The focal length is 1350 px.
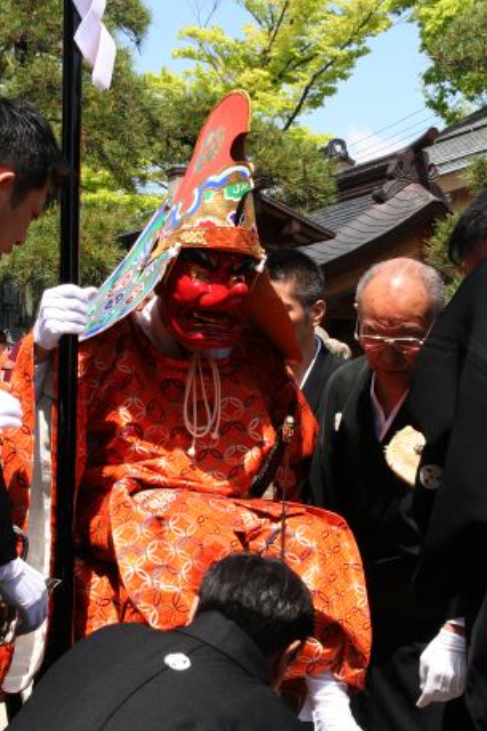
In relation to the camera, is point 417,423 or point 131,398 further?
point 131,398

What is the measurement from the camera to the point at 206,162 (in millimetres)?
3784

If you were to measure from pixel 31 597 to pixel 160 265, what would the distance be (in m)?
1.01

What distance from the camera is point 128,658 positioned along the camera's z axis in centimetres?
246

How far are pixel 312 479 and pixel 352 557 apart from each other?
1.99 feet

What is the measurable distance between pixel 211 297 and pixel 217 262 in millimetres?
100

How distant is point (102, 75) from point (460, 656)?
75.8 inches

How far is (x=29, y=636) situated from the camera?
3487mm

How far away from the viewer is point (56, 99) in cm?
1030

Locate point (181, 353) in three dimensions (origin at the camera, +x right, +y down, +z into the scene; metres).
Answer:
(-0.18, -0.03, 3.81)

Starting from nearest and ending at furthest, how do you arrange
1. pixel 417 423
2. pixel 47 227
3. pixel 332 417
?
pixel 417 423
pixel 332 417
pixel 47 227

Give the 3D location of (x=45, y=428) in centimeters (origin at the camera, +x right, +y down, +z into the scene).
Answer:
(-53, 17, 361)

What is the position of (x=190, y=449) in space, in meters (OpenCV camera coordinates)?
(-0.15, 0.23, 3.72)

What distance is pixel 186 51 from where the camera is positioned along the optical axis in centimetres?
2076

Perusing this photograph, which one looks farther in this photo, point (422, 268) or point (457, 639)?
point (422, 268)

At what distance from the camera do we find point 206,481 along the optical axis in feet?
12.1

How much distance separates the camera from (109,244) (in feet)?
34.3

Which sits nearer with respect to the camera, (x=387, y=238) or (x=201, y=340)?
(x=201, y=340)

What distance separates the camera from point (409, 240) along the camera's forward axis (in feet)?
42.2

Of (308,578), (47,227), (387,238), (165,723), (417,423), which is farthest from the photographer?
(387,238)

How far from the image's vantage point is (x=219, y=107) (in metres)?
3.88

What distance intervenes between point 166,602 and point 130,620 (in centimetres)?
12

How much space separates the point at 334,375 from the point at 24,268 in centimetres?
619
